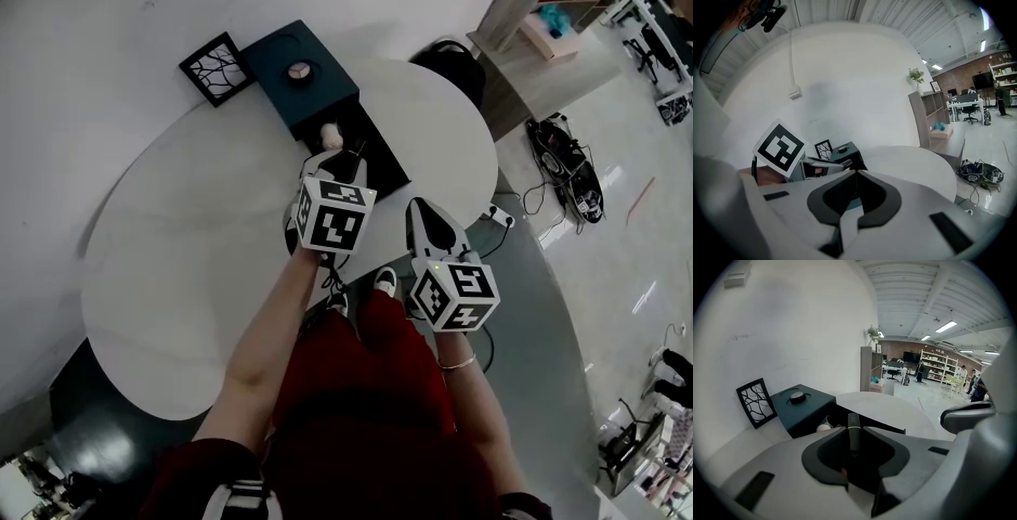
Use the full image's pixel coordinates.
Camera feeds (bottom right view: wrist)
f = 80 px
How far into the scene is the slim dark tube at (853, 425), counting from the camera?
Its depth is about 10.7 cm.
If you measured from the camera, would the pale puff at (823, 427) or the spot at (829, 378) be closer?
the pale puff at (823, 427)
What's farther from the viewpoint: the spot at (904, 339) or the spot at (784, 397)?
The spot at (904, 339).
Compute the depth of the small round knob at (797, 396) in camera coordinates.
It's about 18.7 cm away.
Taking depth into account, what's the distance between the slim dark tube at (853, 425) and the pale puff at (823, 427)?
About 8.1 cm.
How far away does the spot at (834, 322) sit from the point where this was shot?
Its depth is about 40.0 cm.
